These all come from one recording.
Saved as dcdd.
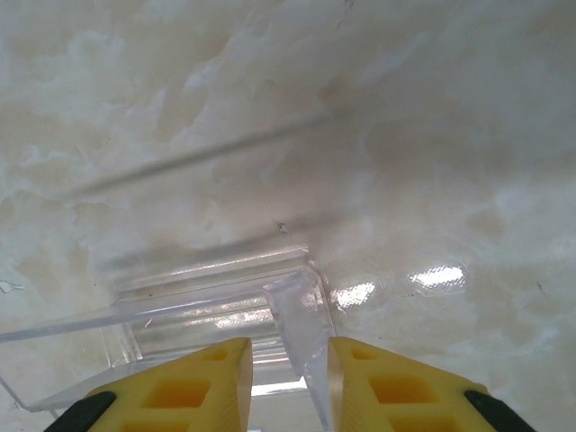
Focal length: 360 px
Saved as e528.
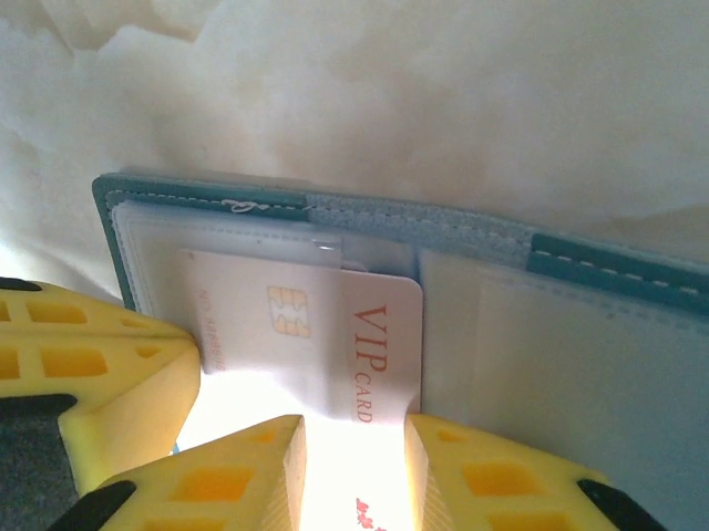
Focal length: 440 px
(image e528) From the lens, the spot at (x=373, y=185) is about 0.080 m away.
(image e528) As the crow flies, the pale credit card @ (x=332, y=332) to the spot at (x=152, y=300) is 0.049 m.
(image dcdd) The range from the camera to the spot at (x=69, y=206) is 0.165 m.
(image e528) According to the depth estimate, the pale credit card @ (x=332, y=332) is 0.091 m from the camera.
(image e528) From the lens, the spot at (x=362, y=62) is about 0.071 m away.
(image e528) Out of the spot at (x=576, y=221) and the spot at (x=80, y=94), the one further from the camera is the spot at (x=80, y=94).
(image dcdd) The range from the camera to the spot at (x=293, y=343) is 0.154 m.
